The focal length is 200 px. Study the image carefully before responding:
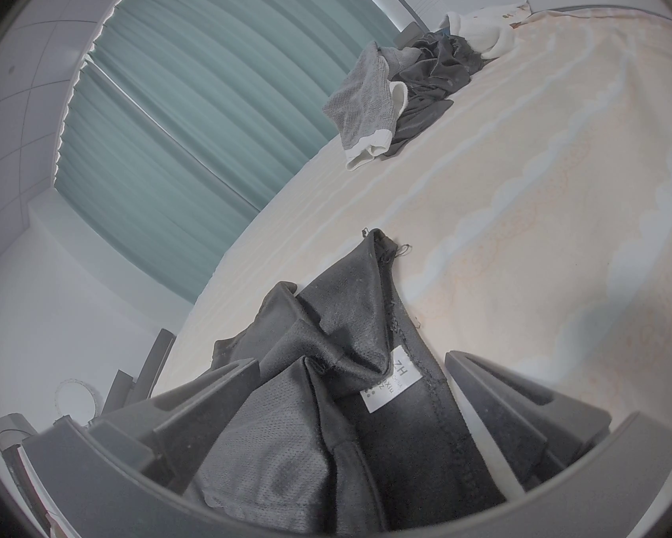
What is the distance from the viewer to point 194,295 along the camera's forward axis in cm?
231.6

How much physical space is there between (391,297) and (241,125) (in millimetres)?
1691

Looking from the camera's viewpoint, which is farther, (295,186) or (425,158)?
(295,186)

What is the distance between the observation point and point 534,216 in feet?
0.237

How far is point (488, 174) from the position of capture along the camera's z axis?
10.7cm

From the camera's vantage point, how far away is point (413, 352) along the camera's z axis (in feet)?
0.282

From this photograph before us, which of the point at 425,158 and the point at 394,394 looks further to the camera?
the point at 425,158

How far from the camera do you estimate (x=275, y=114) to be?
1203 mm

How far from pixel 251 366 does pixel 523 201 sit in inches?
6.25

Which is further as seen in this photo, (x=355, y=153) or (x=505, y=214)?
(x=355, y=153)

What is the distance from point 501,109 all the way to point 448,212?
14.7 centimetres

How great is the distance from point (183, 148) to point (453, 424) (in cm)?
200.4

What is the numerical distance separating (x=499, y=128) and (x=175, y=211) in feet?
7.391

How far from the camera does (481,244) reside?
3.55 inches

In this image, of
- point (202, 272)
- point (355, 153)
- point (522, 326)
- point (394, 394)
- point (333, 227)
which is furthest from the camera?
point (202, 272)

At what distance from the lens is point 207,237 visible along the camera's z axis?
1811mm

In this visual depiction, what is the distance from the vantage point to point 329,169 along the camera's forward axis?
0.469 metres

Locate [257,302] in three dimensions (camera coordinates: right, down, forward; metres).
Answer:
(-0.109, 0.047, 0.278)

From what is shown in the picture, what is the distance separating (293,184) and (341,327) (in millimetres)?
816

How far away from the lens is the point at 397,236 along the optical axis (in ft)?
0.471

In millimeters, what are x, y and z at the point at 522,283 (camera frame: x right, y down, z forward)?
(76, 7, 66)

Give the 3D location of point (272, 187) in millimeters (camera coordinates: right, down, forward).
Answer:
(-515, -654, 1553)

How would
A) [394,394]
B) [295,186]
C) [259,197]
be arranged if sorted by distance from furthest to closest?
[259,197] → [295,186] → [394,394]
